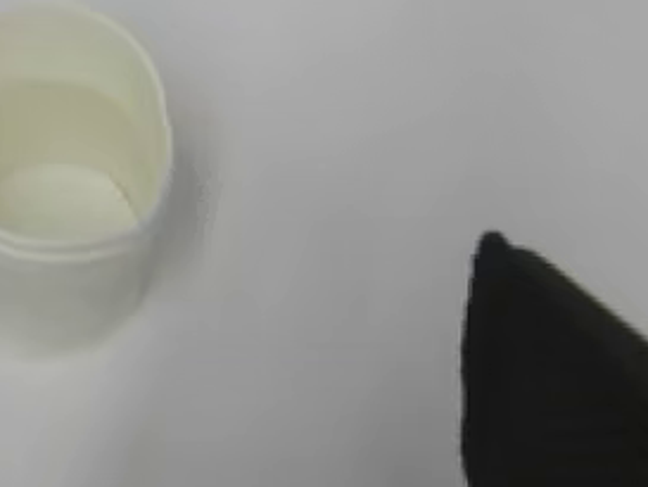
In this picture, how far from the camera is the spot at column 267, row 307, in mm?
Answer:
approximately 357 mm
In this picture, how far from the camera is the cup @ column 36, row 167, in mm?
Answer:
approximately 364 mm
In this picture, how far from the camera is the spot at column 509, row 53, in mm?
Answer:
approximately 422 mm
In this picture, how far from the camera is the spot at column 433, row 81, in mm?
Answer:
approximately 411 mm
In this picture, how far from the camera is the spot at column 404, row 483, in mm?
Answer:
approximately 337 mm
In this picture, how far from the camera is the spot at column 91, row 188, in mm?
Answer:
approximately 367 mm
